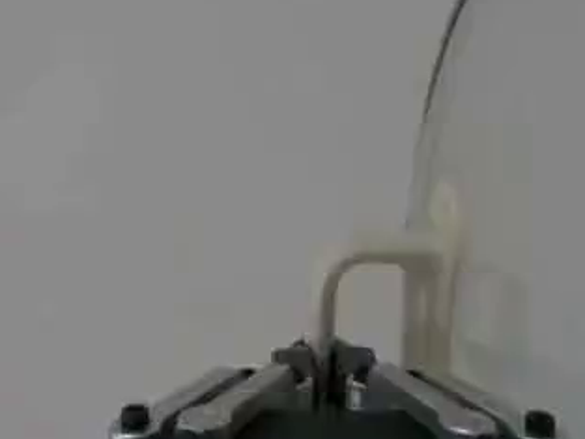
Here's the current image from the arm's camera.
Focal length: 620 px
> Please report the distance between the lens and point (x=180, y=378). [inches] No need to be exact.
Approximately 22 in.
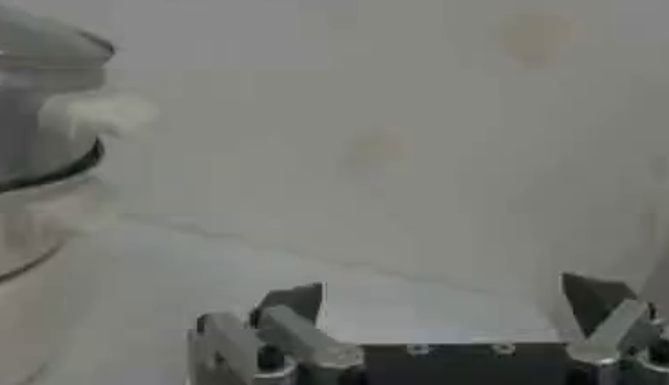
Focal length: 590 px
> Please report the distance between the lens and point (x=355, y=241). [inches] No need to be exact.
Approximately 28 in.
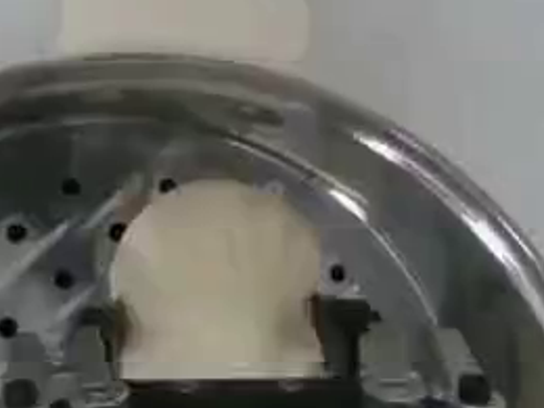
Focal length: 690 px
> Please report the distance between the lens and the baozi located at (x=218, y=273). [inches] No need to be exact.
Approximately 8 in.
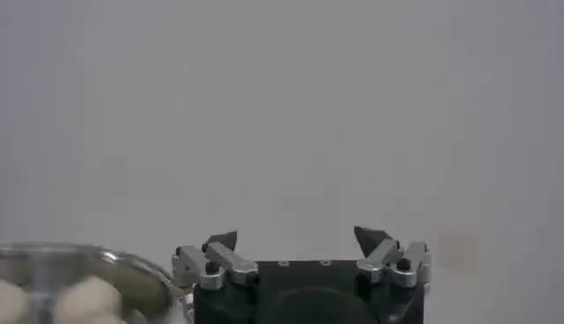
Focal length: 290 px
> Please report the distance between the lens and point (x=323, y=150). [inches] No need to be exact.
Approximately 22 in.
